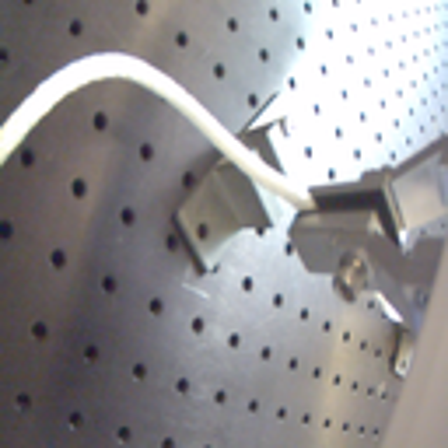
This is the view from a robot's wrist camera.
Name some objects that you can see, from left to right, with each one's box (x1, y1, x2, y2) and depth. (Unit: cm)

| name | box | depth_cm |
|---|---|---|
| gray metal bracket | [175, 158, 280, 273] | 19.2 |
| gray metal bracket | [392, 326, 416, 378] | 30.0 |

